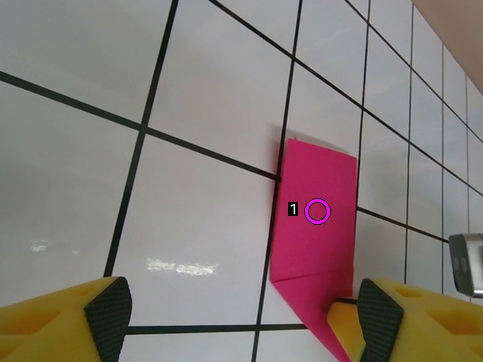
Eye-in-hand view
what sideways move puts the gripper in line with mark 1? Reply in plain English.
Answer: Best guess: 5.9cm right.
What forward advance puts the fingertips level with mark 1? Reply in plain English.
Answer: About 13.3cm.
